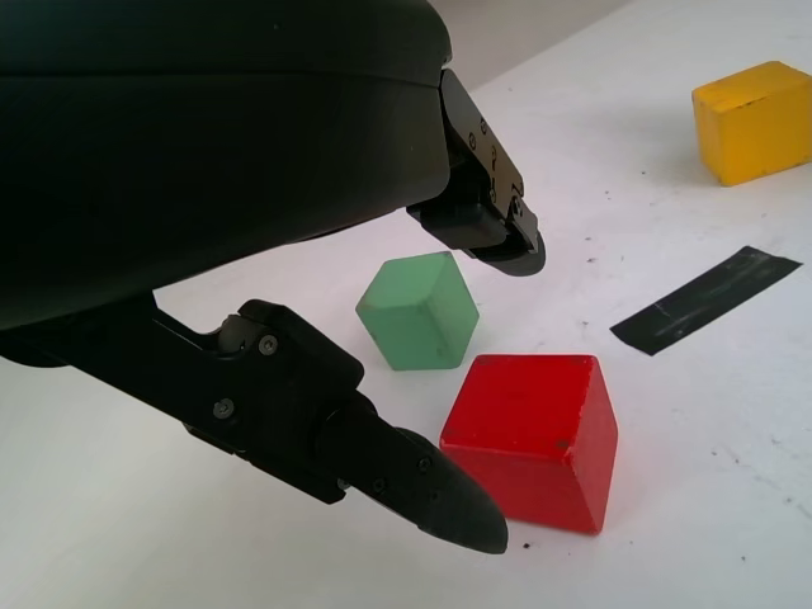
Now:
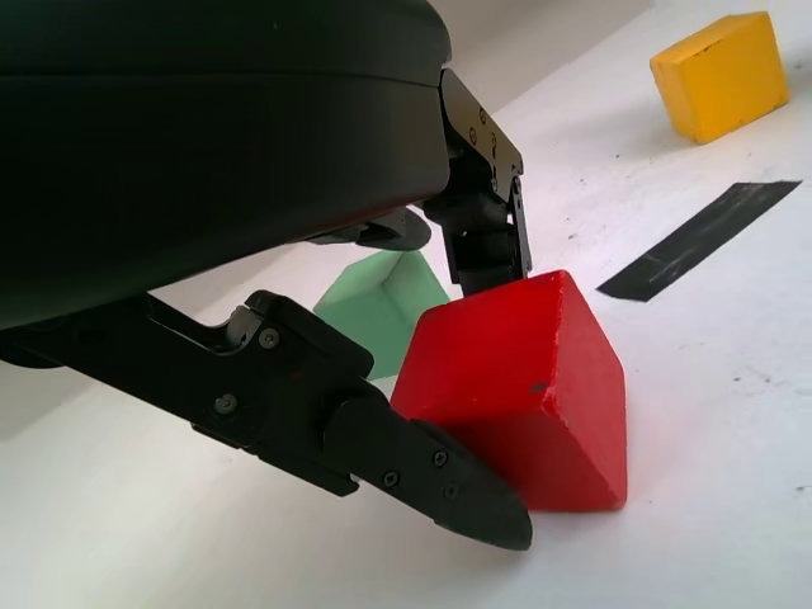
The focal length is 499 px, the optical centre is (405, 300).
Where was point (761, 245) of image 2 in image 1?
[756, 324]
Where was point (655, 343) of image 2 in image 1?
[653, 400]
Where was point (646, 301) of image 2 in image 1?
[651, 355]
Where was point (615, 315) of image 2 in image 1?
[623, 363]
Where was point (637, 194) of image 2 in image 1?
[657, 229]
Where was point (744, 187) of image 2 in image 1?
[752, 253]
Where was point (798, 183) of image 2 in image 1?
[800, 264]
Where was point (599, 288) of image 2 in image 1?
[611, 329]
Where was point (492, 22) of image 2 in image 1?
out of view
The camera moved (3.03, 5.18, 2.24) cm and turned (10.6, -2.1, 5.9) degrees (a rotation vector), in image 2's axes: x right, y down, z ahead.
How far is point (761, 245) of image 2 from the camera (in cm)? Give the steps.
In image 1: (756, 324)
Lens distortion: small
With the camera's turn undone = (756, 324) rotated by (-10.6, 2.1, -5.9) degrees = (797, 381)
Parallax in y = 381 − 245 = 136 px
Pixels from centre = 381 − 300 = 81 px
Depth = (focal length × move down − pixels from centre × move ahead) ÷ parallax = (499 × 5.18 − 81 × 2.24) ÷ 136 = (2584.82 − 181.44) ÷ 136 = 2403.38 ÷ 136 = 17.7 cm
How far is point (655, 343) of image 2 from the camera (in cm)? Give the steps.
In image 1: (653, 400)
Lens distortion: small
With the camera's turn undone = (653, 400) rotated by (-10.6, 2.1, -5.9) degrees = (705, 474)
Parallax in y = 474 − 343 = 131 px
Pixels from centre = 474 − 300 = 174 px
Depth = (focal length × move down − pixels from centre × move ahead) ÷ parallax = (499 × 5.18 − 174 × 2.24) ÷ 131 = (2584.82 − 389.76) ÷ 131 = 2195.06 ÷ 131 = 16.8 cm
